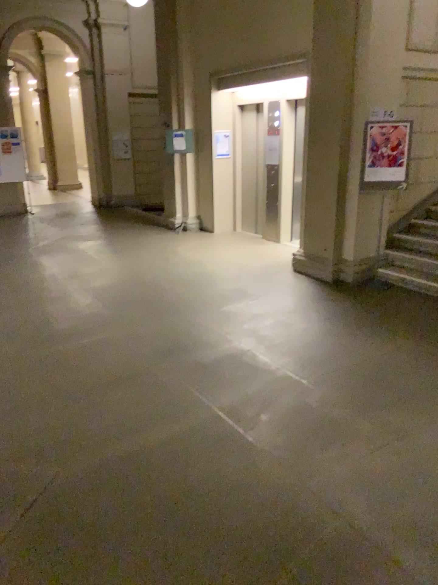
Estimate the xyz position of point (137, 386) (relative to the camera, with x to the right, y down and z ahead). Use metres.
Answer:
(-0.59, 0.72, 3.49)

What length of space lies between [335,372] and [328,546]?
166 cm

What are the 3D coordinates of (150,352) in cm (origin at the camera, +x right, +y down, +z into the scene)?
(-56, 55, 404)

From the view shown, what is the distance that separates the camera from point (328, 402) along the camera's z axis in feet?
10.6

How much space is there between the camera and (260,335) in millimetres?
4320

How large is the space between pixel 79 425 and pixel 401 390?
7.17 feet

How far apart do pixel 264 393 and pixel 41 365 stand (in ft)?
5.86

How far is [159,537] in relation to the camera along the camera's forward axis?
2.17m

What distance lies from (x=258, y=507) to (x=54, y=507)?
3.23ft

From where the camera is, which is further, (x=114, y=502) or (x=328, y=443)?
(x=328, y=443)

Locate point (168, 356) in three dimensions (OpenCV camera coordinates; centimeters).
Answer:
(-40, 58, 396)

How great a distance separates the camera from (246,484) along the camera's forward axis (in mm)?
2477

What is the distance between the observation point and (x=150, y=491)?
8.02ft

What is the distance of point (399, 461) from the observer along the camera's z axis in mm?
2639

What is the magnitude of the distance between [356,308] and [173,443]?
111 inches

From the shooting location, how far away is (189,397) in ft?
10.9

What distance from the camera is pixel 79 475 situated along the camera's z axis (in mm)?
2570

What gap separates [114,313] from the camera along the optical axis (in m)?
4.91

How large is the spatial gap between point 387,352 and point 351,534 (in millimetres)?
2071
